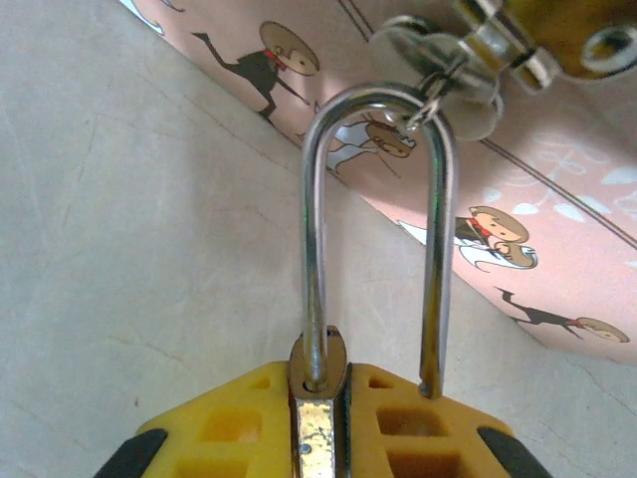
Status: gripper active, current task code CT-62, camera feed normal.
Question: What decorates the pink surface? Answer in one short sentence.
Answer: It is printed with cartoon figures and pale leaves.

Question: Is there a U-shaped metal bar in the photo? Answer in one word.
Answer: Yes

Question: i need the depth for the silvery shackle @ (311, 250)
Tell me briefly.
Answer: Maybe 2.7 in.

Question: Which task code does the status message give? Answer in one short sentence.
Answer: The task code is CT-62.

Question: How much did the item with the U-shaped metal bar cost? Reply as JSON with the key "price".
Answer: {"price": "can't tell from the photo"}

